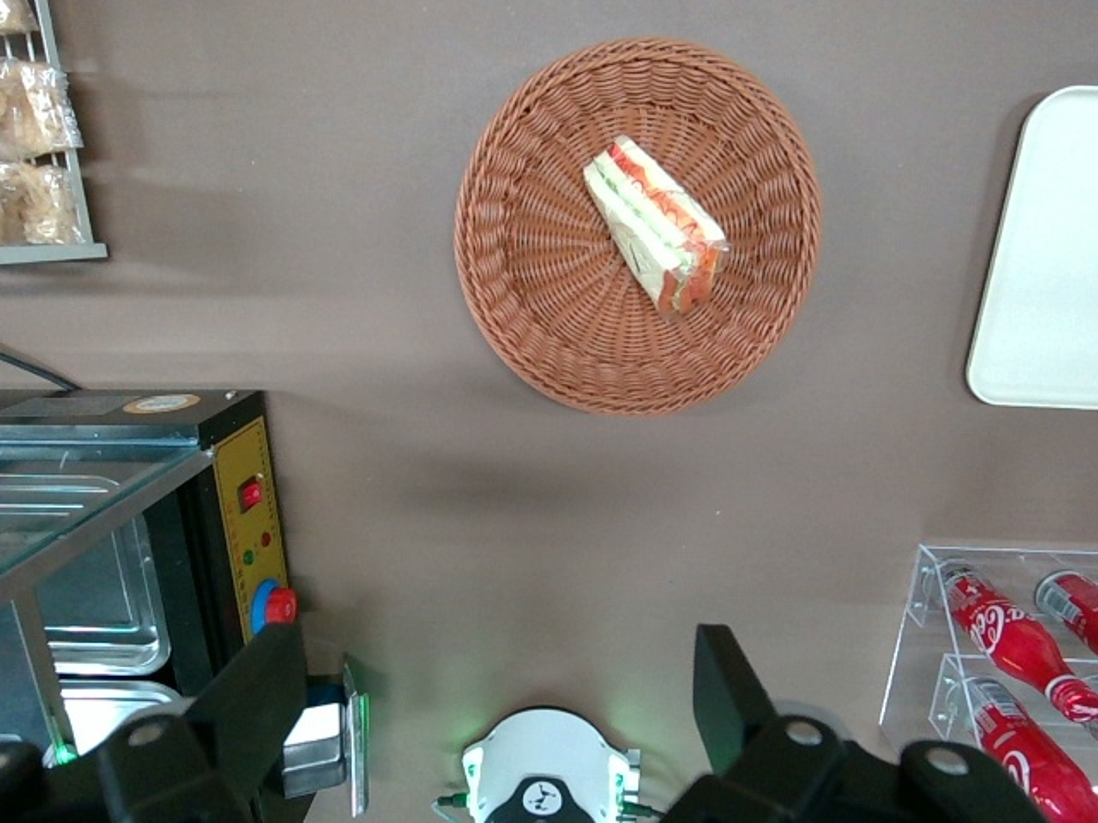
gripper opening for the sandwich	67 mm
the round reddish-brown basket real width	291 mm
viewer distance to the sandwich	484 mm
camera depth of the cream tray	574 mm
